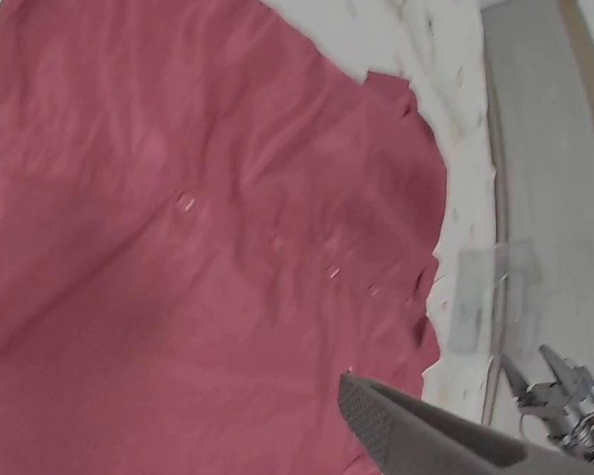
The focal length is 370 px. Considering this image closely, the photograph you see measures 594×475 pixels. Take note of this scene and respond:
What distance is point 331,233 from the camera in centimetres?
41.1

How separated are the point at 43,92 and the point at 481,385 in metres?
1.16

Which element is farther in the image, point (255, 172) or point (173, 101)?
point (255, 172)

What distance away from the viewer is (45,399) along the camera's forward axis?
0.18 m

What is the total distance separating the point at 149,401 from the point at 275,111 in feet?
0.85

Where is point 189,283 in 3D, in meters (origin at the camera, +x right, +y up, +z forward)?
(-0.076, -0.034, 0.263)

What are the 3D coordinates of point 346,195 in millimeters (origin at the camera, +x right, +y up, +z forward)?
(54, 44, 415)

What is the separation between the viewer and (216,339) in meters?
0.29

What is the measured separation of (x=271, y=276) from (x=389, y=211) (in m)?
0.19

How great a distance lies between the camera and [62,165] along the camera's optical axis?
0.19 meters

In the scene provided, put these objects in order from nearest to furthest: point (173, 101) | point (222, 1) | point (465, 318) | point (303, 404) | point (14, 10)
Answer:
1. point (14, 10)
2. point (173, 101)
3. point (222, 1)
4. point (303, 404)
5. point (465, 318)

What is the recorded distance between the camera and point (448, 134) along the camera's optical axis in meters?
0.81

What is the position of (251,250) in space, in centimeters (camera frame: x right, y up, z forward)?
(-3.7, -1.1, 31.4)

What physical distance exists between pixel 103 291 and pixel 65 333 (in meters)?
0.04

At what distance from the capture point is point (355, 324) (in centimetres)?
44.8

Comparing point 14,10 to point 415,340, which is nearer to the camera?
point 14,10

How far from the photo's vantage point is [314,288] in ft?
1.27

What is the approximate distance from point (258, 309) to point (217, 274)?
0.06 metres

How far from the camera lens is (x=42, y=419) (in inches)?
7.03

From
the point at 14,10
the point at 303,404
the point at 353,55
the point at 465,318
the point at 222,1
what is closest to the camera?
the point at 14,10

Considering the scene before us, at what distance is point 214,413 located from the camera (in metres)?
0.28

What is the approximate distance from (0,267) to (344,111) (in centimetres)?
33.5

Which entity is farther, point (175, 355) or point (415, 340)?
point (415, 340)
